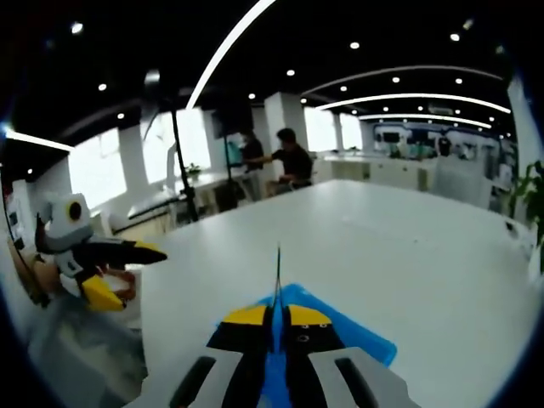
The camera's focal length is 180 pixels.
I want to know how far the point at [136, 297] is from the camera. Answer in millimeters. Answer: About 282 millimeters
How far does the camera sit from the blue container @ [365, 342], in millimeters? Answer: About 141 millimeters
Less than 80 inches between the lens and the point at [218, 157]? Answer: No
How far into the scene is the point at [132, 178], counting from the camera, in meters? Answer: About 2.904 meters
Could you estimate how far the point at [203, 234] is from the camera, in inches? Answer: About 22.7 inches
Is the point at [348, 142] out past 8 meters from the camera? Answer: No
